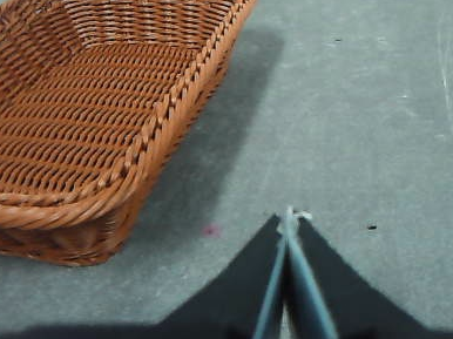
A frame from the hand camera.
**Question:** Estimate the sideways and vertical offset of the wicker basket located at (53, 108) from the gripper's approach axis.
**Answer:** Left: 6.7 in; down: 2.1 in

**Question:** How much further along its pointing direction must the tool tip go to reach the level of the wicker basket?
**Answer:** Around 9.4 in

